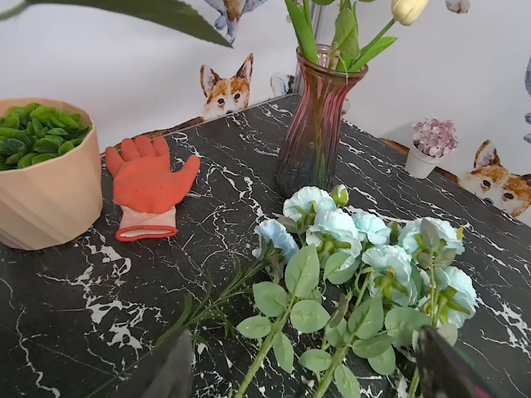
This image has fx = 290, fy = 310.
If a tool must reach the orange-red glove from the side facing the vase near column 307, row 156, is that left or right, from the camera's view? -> right
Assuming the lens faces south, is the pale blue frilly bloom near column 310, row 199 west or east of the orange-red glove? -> west
